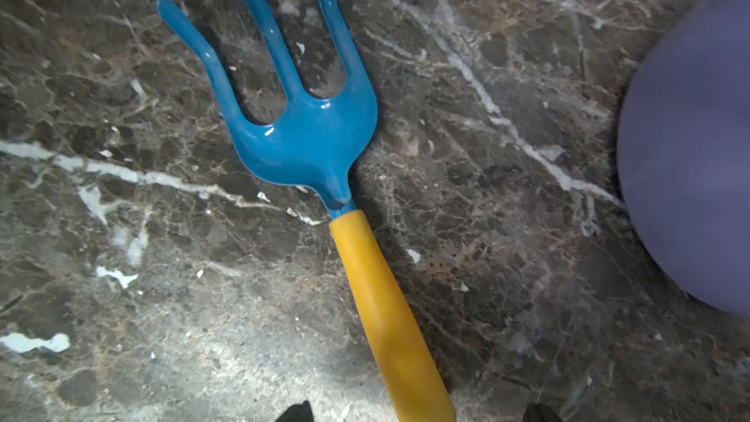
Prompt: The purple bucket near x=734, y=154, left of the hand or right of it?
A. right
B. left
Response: A

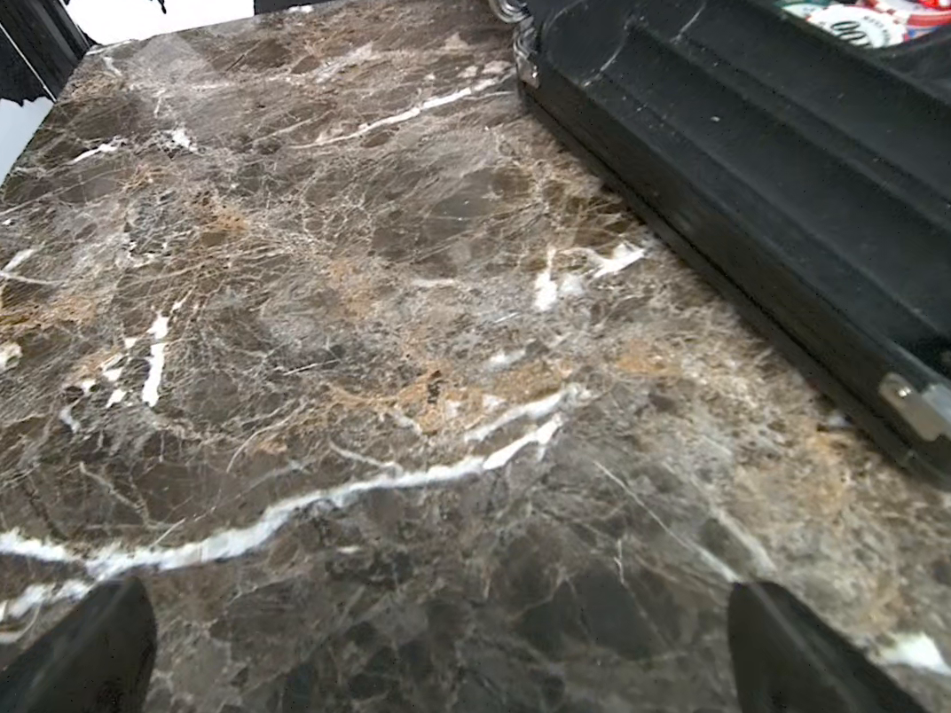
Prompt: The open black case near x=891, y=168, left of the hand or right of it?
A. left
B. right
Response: B

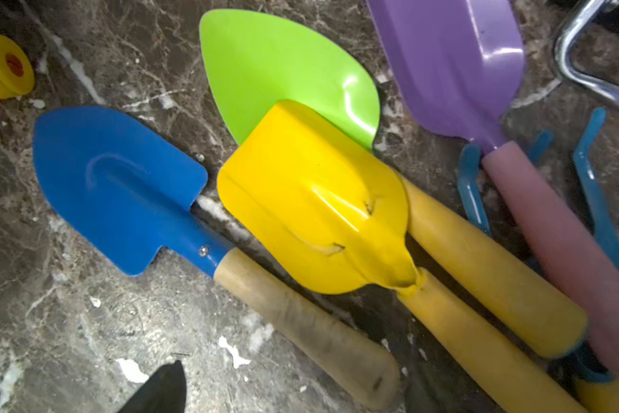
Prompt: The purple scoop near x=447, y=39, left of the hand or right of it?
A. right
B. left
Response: A

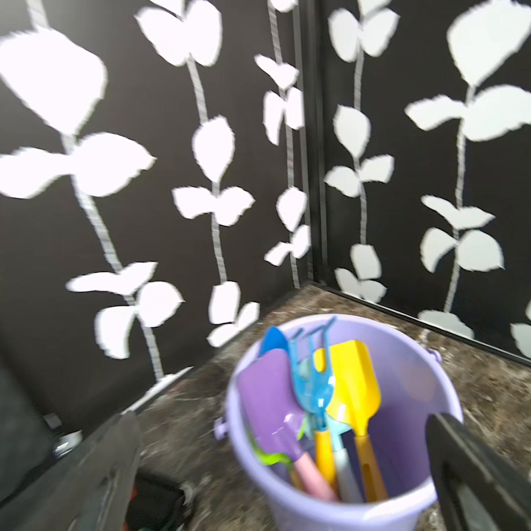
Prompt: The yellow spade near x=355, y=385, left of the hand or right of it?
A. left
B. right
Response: B

